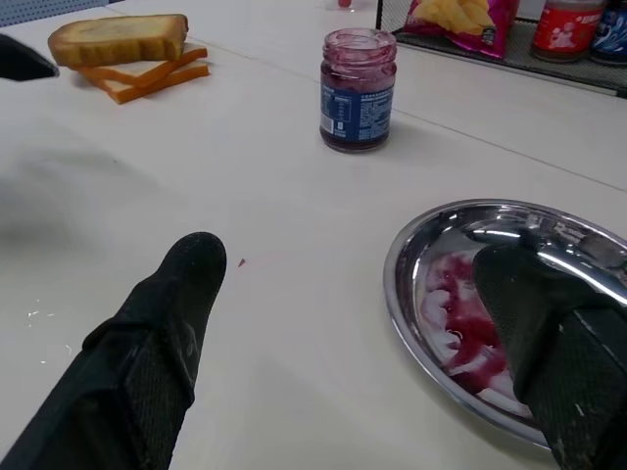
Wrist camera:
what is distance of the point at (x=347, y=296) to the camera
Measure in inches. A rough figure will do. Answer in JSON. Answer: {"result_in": 8}
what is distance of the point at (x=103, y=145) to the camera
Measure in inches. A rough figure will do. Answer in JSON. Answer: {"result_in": 13}
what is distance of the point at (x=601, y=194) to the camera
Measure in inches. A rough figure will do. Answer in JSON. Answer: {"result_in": 11}
